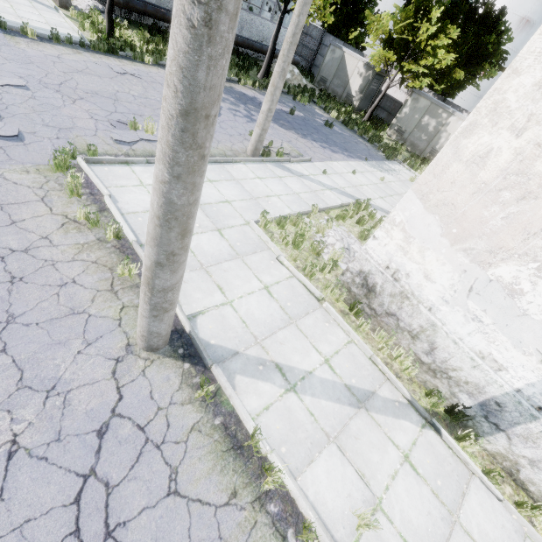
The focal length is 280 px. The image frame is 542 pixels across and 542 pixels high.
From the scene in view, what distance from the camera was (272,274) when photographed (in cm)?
667

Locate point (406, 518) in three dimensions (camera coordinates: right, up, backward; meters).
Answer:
(2.00, -3.66, -4.12)

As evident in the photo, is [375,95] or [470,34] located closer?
[470,34]

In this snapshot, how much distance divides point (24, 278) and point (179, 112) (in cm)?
424

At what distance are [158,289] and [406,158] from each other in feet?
72.3

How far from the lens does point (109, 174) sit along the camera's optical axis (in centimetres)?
692

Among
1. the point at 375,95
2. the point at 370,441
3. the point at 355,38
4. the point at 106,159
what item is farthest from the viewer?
the point at 355,38

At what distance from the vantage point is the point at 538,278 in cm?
428

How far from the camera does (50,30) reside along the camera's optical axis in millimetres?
11021

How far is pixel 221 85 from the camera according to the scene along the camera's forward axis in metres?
2.04

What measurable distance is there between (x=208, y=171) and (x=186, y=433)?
7.41 metres

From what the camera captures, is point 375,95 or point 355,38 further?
point 355,38

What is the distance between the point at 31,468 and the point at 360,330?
589 centimetres

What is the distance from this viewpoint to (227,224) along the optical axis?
7326 millimetres

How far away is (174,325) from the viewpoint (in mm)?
4835

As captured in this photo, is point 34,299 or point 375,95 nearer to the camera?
point 34,299

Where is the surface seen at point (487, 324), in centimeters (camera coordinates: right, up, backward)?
(375, -93, -491)

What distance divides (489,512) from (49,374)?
712 centimetres

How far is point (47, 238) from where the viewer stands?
5.06 metres

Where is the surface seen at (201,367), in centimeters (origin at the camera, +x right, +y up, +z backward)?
(-113, -157, -451)

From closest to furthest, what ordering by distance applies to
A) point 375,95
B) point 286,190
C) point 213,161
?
point 213,161
point 286,190
point 375,95

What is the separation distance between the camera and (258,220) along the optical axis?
777 cm

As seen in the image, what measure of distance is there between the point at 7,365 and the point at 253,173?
8281 millimetres
